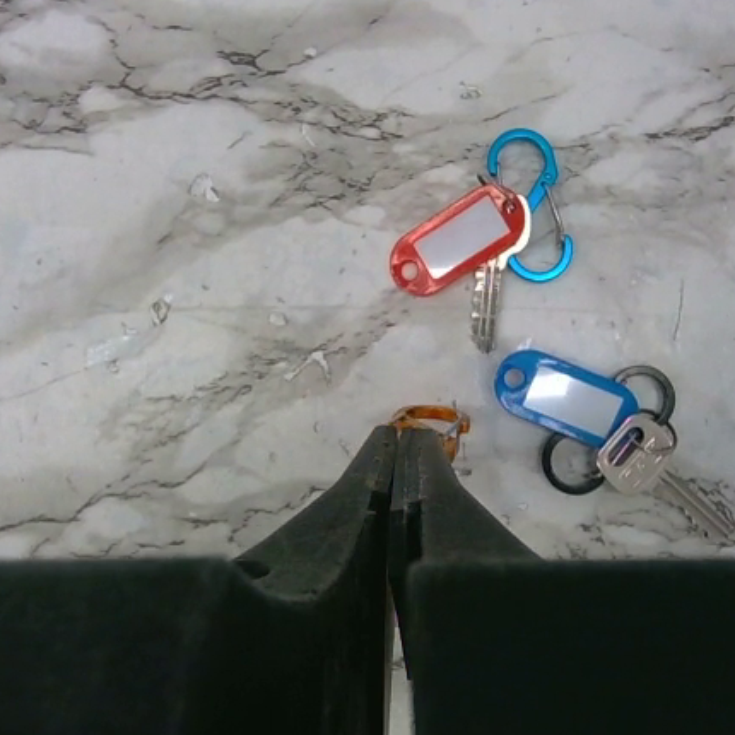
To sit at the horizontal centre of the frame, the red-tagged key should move left.
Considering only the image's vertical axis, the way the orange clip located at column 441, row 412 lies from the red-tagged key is down.
